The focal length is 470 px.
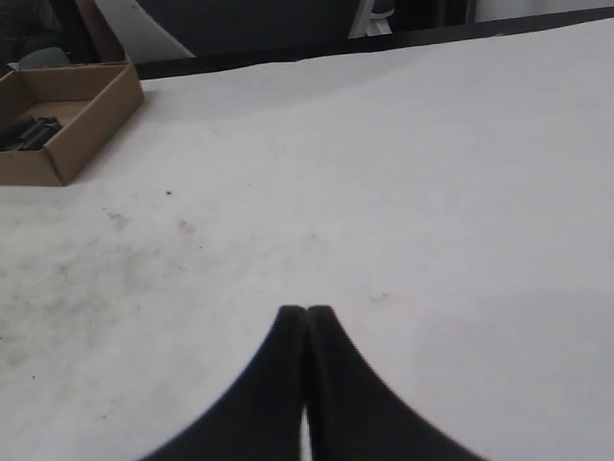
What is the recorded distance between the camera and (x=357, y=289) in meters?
0.280

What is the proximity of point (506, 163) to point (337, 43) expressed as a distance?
28.3 cm

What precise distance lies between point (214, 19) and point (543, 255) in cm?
50.1

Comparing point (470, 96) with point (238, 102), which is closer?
point (470, 96)

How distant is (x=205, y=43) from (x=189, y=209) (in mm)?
336

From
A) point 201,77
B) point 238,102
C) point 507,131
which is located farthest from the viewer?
point 201,77

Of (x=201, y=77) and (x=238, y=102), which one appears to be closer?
(x=238, y=102)

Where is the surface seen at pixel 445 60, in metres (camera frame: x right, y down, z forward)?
(0.141, -0.153, 0.484)

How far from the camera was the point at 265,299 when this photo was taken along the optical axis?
11.20 inches

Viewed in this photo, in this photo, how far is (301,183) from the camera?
1.191ft

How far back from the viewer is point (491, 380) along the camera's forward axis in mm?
229

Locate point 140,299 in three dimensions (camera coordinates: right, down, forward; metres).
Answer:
(-0.105, 0.056, 0.298)

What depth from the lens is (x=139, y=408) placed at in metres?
0.243

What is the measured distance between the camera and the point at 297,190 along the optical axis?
35.8 cm

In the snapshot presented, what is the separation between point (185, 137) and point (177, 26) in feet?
0.718

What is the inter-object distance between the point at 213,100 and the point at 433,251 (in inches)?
11.54

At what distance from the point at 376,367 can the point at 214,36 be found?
51.1 cm

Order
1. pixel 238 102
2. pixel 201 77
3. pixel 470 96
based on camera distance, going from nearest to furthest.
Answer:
pixel 470 96
pixel 238 102
pixel 201 77

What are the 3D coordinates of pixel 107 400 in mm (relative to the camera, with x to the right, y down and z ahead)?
(-105, 100, 249)

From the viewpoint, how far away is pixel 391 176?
1.165 ft

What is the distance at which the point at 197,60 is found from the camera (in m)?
0.577

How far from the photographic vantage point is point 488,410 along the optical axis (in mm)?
218
